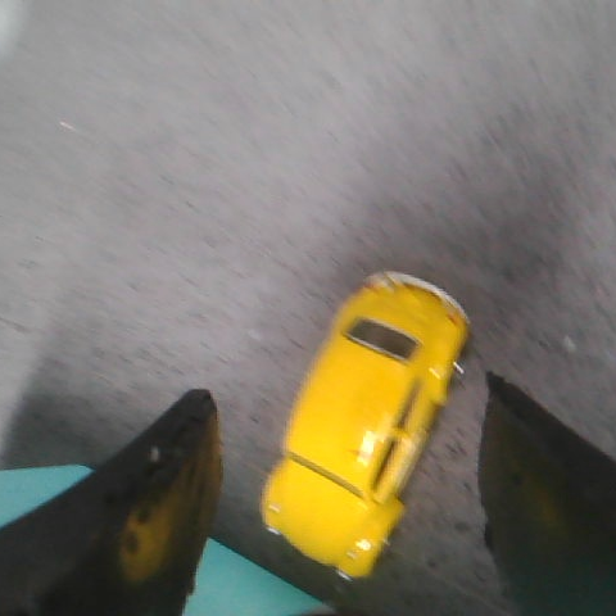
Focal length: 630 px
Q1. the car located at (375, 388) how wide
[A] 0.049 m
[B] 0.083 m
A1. [A] 0.049 m

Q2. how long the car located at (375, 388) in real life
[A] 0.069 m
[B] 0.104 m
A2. [B] 0.104 m

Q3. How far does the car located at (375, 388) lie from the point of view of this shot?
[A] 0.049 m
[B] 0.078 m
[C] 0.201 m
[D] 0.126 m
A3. [C] 0.201 m

